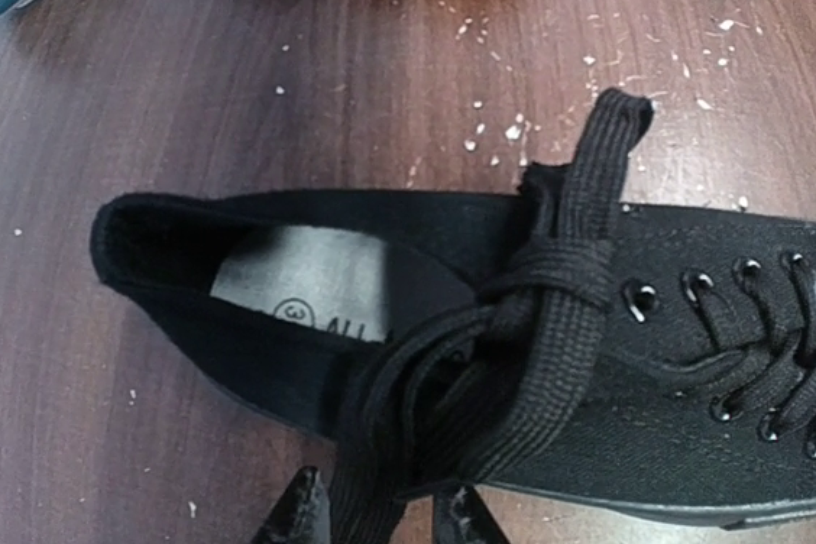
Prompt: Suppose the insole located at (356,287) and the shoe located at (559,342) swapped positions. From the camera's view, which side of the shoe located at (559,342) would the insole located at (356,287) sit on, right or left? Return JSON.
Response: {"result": "right"}

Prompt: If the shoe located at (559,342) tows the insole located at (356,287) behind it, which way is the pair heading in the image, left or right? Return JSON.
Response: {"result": "right"}

